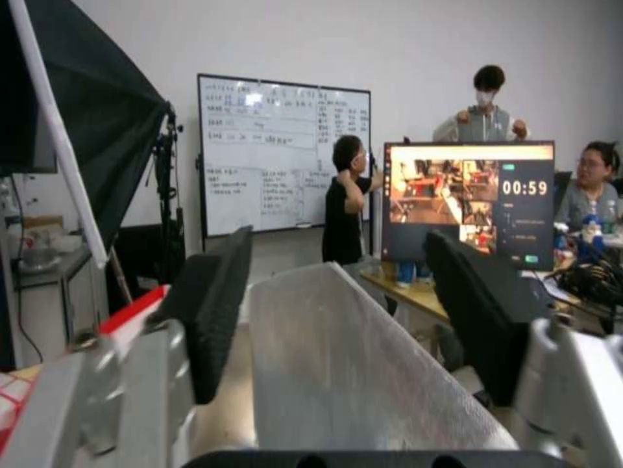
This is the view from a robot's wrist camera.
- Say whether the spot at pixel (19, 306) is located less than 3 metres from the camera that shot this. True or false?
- True.
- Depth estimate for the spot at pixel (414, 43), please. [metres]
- ~3.13 metres.
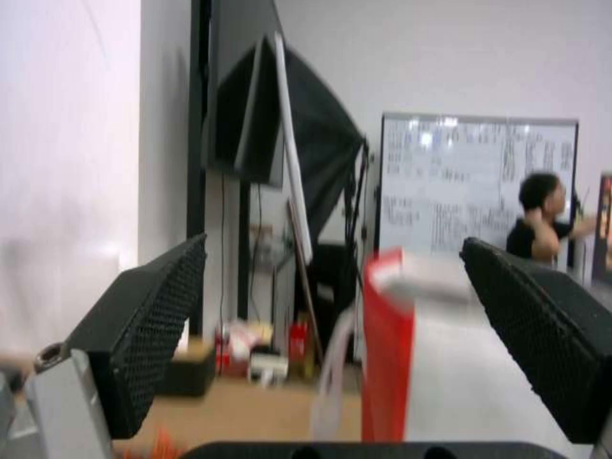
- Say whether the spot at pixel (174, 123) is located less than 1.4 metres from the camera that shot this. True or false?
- True.
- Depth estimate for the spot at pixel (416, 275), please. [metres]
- ~0.42 metres.
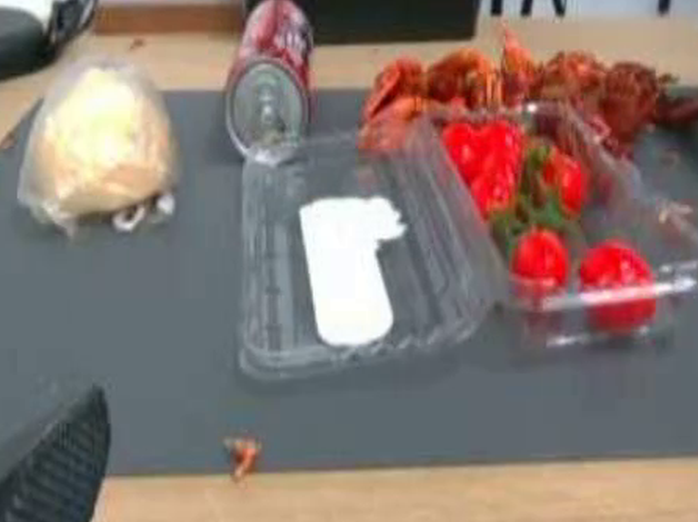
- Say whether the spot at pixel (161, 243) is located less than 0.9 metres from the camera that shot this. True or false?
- True.
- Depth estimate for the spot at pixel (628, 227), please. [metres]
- ~0.39 metres.
